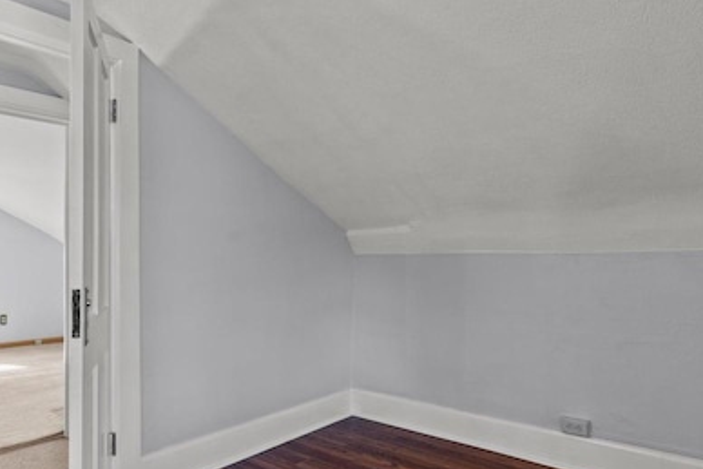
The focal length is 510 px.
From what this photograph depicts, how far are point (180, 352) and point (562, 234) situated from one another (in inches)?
77.4

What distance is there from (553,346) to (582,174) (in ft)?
3.05

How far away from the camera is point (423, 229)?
3.06 meters

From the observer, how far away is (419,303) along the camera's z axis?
10.5ft

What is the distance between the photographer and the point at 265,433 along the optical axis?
109 inches

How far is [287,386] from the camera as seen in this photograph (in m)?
2.96

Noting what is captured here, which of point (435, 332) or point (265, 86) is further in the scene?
point (435, 332)

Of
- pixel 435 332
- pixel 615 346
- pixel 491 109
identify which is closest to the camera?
pixel 491 109

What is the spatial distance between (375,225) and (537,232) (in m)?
0.95

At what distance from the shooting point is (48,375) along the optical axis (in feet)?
15.2

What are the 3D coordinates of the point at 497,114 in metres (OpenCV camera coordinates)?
(0.57, -0.46, 2.15)

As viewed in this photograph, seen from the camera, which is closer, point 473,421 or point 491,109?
point 491,109

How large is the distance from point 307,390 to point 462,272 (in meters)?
1.18

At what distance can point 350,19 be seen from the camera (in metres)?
1.93

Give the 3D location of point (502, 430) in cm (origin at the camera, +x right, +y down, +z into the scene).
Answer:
(82, 108, 280)

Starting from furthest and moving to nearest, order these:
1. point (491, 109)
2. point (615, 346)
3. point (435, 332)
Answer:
point (435, 332) > point (615, 346) > point (491, 109)

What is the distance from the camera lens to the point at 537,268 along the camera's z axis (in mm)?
2819

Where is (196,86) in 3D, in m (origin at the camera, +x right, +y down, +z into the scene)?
(-0.73, -0.69, 2.43)

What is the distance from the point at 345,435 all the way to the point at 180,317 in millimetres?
1304

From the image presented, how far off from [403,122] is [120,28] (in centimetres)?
127

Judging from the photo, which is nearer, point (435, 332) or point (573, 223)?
point (573, 223)

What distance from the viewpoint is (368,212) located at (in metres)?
3.13

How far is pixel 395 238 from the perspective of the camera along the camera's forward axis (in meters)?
3.23
